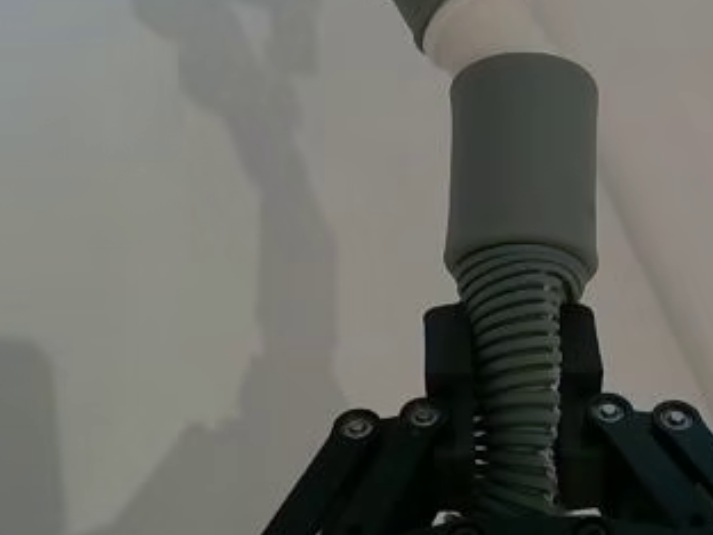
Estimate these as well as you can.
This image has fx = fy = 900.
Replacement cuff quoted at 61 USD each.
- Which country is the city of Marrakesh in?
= Morocco
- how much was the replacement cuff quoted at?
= 61 USD each
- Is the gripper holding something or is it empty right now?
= The gripper is closed around something.
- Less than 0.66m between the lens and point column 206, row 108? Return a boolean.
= True
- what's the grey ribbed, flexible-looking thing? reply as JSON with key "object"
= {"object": "corrugated hose"}
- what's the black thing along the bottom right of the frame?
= part of the robot gripper
